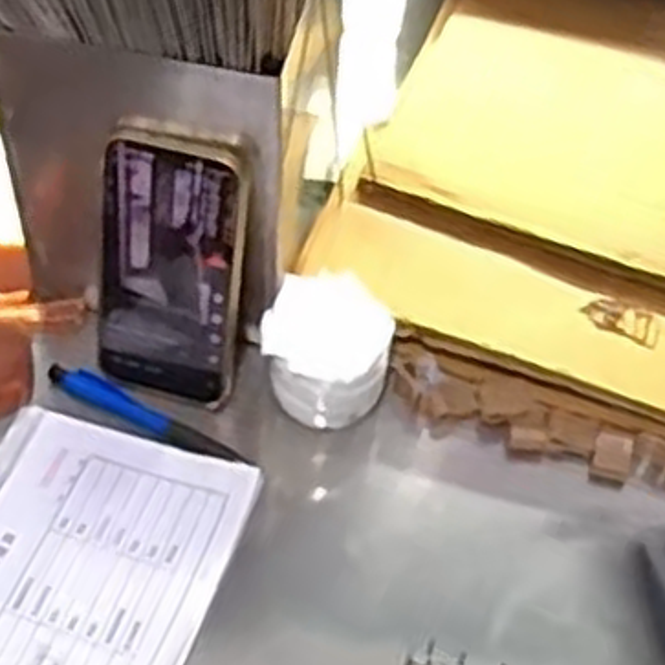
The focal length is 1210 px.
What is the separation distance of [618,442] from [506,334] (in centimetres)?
8.4

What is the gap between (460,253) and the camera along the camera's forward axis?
714mm

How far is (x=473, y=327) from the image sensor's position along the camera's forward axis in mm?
679

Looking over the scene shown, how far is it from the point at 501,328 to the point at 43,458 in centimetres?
26.1

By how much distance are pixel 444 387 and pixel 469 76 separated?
0.768 feet

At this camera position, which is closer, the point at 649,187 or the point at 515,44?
the point at 649,187

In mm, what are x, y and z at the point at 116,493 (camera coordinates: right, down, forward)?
(-113, 84, 638)

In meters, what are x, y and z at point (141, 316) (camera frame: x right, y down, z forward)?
(-0.103, -0.009, 0.654)

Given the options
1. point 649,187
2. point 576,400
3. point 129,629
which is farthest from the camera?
point 649,187

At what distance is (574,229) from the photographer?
0.719 metres

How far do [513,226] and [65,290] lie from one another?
27.8cm

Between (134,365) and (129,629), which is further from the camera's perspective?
(134,365)

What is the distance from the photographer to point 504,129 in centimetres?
76.6

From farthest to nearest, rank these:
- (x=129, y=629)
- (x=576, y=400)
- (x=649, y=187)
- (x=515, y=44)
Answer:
(x=515, y=44) > (x=649, y=187) > (x=576, y=400) > (x=129, y=629)

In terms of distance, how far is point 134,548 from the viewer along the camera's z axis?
2.031 ft

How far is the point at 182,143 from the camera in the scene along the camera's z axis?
59.3 cm

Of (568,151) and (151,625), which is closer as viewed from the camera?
(151,625)

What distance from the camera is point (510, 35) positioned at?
2.716ft

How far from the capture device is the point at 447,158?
74.9 cm

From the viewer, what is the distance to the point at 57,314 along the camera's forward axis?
2.363 ft

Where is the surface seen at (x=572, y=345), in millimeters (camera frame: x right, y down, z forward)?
(133, 7, 675)

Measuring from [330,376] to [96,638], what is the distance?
173mm

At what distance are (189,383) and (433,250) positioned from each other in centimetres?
16.5
